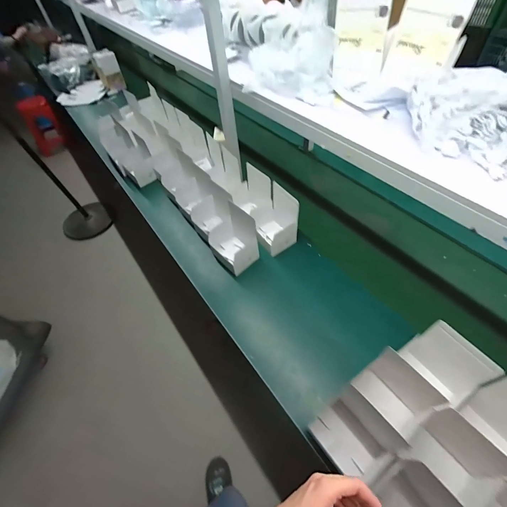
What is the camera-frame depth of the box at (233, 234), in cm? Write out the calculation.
Edges: (228, 201), (237, 276)
Real size parallel to the image plane ≈ 26.6 cm
Size in pixels = √((237 - 228)² + (276 - 201)²) = 76 px
Focal length ≈ 280 px
Distance = focal length · real size / size in pixels = 280 · 26.6 / 76 = 98.0 cm
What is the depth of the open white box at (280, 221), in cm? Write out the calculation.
Edges: (292, 195), (269, 253)
Real size parallel to the image plane ≈ 22.3 cm
Size in pixels = √((292 - 269)² + (253 - 195)²) = 62 px
Distance = focal length · real size / size in pixels = 280 · 22.3 / 62 = 100.7 cm
